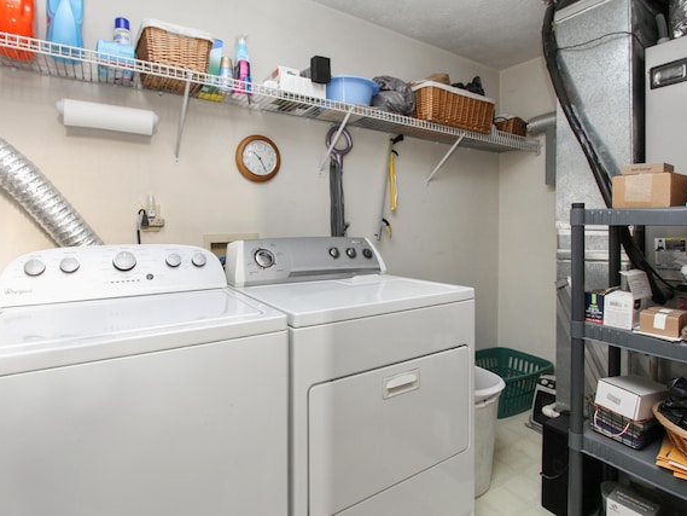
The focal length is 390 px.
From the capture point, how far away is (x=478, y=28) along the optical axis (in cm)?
249

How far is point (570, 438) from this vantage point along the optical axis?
147 cm

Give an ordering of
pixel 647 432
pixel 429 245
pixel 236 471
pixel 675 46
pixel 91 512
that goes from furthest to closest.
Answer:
1. pixel 429 245
2. pixel 675 46
3. pixel 647 432
4. pixel 236 471
5. pixel 91 512

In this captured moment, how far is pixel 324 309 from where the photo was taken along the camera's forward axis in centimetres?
108

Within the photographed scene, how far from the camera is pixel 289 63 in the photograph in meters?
2.12

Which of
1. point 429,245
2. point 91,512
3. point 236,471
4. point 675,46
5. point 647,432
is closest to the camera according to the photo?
point 91,512

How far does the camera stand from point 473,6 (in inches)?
88.3

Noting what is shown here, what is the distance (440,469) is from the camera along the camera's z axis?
1376 mm

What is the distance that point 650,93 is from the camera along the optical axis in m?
1.75

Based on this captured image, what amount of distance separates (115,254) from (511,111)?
9.67ft

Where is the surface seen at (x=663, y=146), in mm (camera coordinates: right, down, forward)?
(1363, -474, 1707)

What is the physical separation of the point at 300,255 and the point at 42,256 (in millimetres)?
868

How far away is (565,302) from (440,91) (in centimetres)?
133

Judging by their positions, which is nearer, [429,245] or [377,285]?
[377,285]

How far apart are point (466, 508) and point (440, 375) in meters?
0.59

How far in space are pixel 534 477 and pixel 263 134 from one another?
225 centimetres

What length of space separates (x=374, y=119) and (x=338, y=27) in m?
0.68

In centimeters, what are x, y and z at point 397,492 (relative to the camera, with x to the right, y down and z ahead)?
(17, 74, 125)

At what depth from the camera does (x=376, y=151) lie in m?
2.46

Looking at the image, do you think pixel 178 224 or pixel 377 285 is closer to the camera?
pixel 377 285

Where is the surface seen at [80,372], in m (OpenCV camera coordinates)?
(-0.53, 0.23, 0.77)

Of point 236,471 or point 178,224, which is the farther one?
point 178,224

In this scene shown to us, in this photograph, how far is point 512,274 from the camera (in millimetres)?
3116
